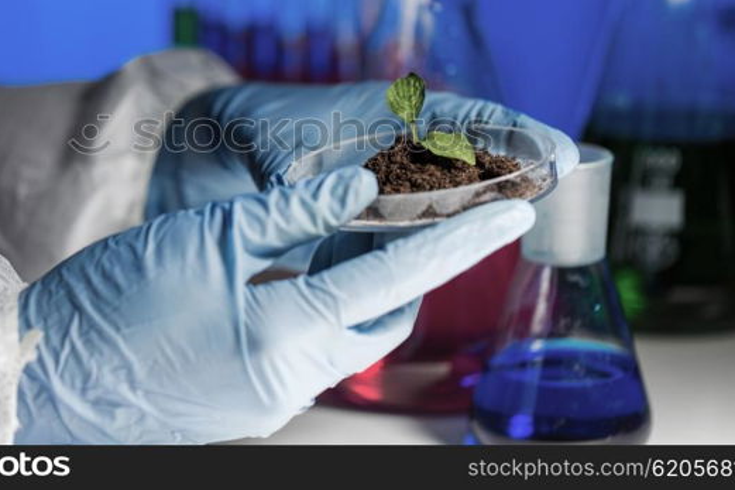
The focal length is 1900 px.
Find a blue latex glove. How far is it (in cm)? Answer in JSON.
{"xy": [223, 328], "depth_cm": 61.8}
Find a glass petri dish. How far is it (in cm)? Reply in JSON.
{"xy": [446, 198], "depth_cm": 58.8}
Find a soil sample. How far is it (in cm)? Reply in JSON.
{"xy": [442, 171], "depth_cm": 60.7}
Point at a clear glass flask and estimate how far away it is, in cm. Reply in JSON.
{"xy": [565, 329], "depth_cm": 69.0}
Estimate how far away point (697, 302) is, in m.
0.821
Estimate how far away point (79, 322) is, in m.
0.633
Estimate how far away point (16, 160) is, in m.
0.853
